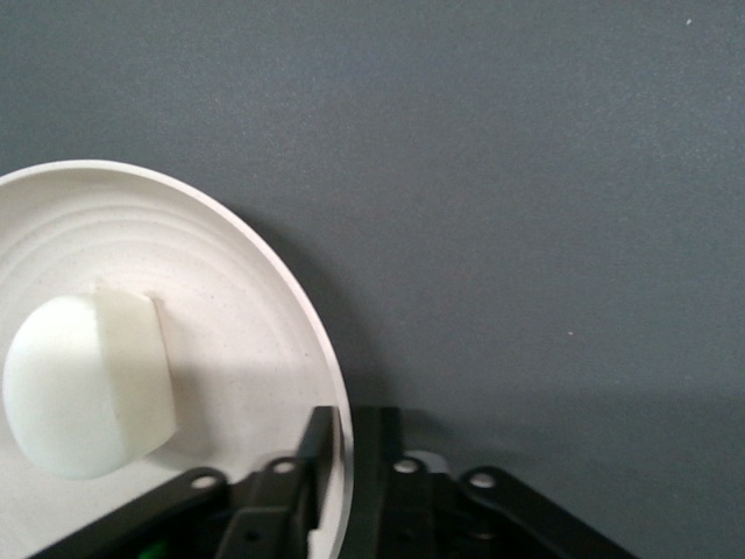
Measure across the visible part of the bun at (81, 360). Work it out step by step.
True size ~ 5.8 cm
Edge pixels: (68, 294), (103, 474)
Size in pixels = sqrt((103 - 68)**2 + (474 - 294)**2) = 183 px
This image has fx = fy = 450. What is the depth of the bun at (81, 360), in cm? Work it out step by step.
Depth = focal length * true size / size in pixels = 450 * 5.8 / 183 = 14.3 cm
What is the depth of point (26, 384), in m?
0.14
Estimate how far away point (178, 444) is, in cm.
17.1
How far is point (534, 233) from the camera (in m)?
0.15
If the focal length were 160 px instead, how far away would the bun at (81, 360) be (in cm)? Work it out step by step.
Depth = focal length * true size / size in pixels = 160 * 5.8 / 183 = 5.1 cm
